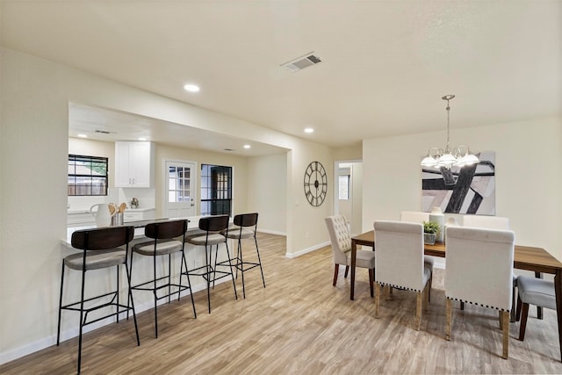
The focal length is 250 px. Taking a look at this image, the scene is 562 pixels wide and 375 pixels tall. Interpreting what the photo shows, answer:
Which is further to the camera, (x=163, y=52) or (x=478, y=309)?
(x=478, y=309)

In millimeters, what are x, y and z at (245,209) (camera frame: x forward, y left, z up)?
(8133, 1141, -704)

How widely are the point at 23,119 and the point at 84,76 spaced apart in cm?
65

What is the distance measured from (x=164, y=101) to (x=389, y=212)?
4379 millimetres

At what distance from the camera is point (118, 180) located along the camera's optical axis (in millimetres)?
5449

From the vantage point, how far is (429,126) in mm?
4293

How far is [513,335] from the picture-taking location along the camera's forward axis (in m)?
2.45

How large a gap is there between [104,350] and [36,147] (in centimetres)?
181

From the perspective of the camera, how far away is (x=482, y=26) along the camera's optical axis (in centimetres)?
168

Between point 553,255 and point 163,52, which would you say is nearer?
point 163,52

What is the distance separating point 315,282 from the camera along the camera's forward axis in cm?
380

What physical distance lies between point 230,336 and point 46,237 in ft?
6.03

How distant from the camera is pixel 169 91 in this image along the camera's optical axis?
287cm

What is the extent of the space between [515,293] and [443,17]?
2991 millimetres

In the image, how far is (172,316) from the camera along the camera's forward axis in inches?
108

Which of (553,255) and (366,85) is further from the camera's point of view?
(553,255)

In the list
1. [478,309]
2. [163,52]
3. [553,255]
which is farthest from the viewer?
[553,255]

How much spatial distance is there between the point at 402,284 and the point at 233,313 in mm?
1854

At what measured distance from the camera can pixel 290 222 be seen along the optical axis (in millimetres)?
5176

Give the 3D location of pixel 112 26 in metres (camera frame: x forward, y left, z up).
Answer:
(1.72, 1.14, 1.09)

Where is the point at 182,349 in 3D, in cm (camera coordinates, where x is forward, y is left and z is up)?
(219, 85, -140)

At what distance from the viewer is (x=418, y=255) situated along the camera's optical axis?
100 inches

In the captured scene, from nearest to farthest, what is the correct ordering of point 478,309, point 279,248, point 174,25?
point 174,25
point 478,309
point 279,248
